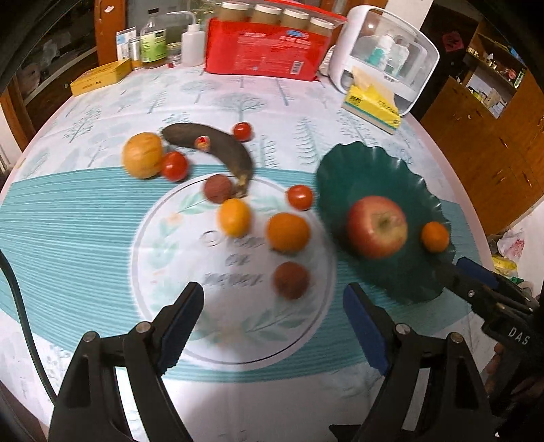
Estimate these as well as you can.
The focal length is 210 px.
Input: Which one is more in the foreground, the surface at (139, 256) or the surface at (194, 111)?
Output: the surface at (139, 256)
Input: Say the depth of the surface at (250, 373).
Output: 14.5 cm
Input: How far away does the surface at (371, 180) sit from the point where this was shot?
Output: 27.8 cm
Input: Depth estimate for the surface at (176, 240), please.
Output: 18.7 cm
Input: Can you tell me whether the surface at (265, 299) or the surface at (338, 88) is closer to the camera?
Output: the surface at (265, 299)
